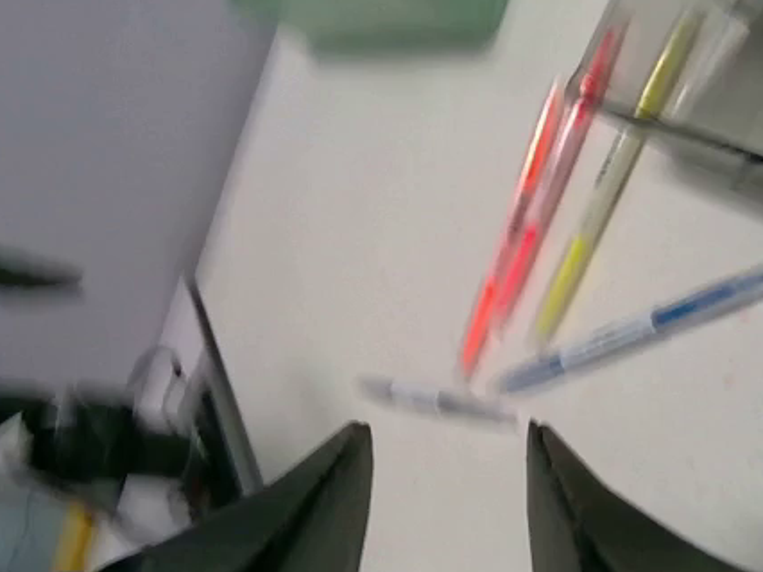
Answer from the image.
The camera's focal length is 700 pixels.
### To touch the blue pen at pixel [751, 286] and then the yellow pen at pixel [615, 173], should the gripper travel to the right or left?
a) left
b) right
a) left

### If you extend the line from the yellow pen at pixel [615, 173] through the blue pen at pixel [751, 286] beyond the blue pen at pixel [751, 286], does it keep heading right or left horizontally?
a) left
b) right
b) right

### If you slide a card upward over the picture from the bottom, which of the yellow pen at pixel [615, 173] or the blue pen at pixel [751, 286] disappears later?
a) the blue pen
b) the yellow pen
b) the yellow pen

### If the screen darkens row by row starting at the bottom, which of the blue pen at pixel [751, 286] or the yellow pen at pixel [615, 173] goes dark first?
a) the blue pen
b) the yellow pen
a) the blue pen

